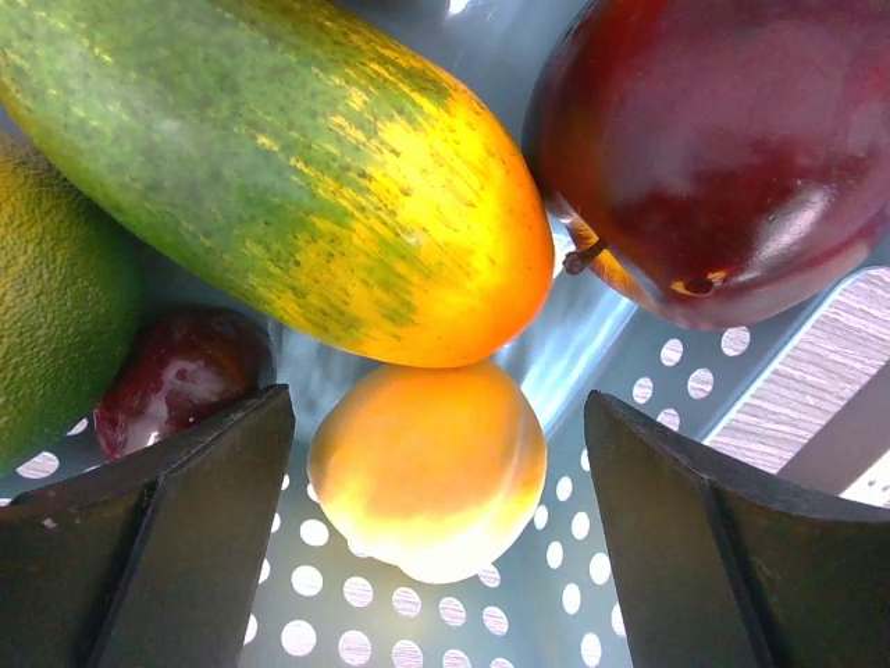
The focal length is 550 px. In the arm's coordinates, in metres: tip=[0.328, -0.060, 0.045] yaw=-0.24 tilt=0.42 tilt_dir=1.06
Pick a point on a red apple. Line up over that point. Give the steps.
Red apple: at (199, 358)
Spot straight below the gripper: (437, 398)
Offset right in the image ≈ -0.057 m
Offset up in the image ≈ 0.021 m
Image right, in the arm's axes = (cos(yaw), sin(yaw)) = (cos(-0.24), sin(-0.24)) = (0.971, -0.238)
Image up, in the arm's axes = (-sin(yaw), cos(yaw)) = (0.238, 0.971)
Move = offset right · image right + offset up · image up = -0.057 · (0.971, -0.238) + 0.021 · (0.238, 0.971) = (-0.050, 0.034) m
Target = tip + move = (0.328, -0.060) + (-0.050, 0.034) = (0.278, -0.026) m
Distance to move = √((-0.050)² + 0.034²) = 0.060 m
Lined up to begin with (within 0.02 m)? 0.060 ≥ 0.02, so no
